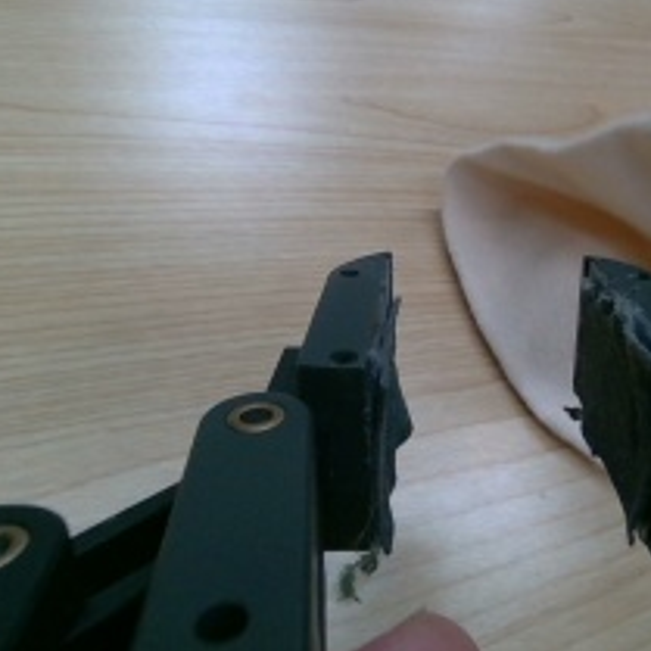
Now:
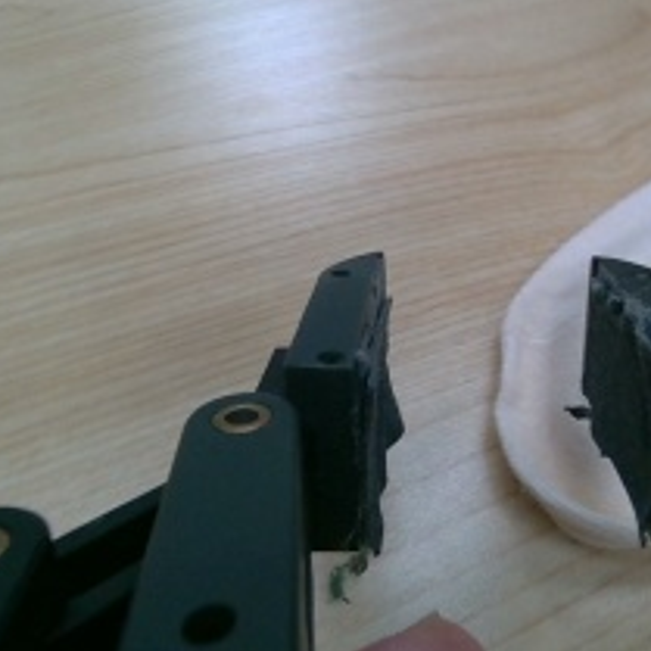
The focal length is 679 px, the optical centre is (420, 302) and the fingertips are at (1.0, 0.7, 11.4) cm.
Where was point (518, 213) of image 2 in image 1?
[476, 240]
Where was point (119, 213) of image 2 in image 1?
[114, 163]
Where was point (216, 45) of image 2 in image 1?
[222, 41]
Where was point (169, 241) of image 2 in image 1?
[160, 199]
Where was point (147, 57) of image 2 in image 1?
[157, 35]
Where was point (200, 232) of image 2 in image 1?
[192, 201]
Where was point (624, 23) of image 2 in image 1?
[579, 114]
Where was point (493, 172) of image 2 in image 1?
[457, 205]
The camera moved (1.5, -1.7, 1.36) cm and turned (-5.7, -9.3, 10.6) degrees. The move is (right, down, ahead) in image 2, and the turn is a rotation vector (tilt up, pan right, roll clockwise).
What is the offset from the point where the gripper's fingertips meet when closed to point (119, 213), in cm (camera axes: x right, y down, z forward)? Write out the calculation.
Match in image 1: (114, 163)
Lens distortion: small
Without the rotation = (114, 163) rotated by (5.7, 9.3, -10.6) degrees = (208, 149)
Disparity in x = 208 - 119 = 89 px
Pixels from centre = 208 - 420 = -212 px
Depth = (focal length * move right - pixels from centre * move ahead) / disparity = (679 * 1.5 - (-212) * 1.36) / 89 = (1018.5 - (-288.32)) / 89 = 1306.82 / 89 = 14.7 cm
Right of the camera = (x - centre x) * depth / focal length = (119 - 420) * 14.7 / 679 = -6.5 cm
Down from the camera = (y - centre y) * depth / focal length = (213 - 302) * 14.7 / 679 = -1.9 cm
From the fingertips = (right, down, depth) - fingertips = (-6.5, -1.9, 14.7) - (1.0, 0.7, 11.4) = (-7.5, -2.6, 3.3) cm
Would closing now pinch that exact spot? no
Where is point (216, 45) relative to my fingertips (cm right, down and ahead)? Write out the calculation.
Match in image 1: (222, 41)
Lens distortion: small
Without the rotation = (222, 41) rotated by (5.7, 9.3, -10.6) degrees = (281, 4)
Disparity in x = 281 - 216 = 65 px
Pixels from centre = 281 - 420 = -139 px
Depth = (focal length * move right - pixels from centre * move ahead) / disparity = (679 * 1.5 - (-139) * 1.36) / 65 = (1018.5 - (-189.04)) / 65 = 1207.54 / 65 = 18.6 cm
Right of the camera = (x - centre x) * depth / focal length = (216 - 420) * 18.6 / 679 = -5.6 cm
Down from the camera = (y - centre y) * depth / focal length = (45 - 302) * 18.6 / 679 = -7.0 cm
From the fingertips = (right, down, depth) - fingertips = (-5.6, -7.0, 18.6) - (1.0, 0.7, 11.4) = (-6.6, -7.7, 7.2) cm
Would closing now pinch that exact spot? no
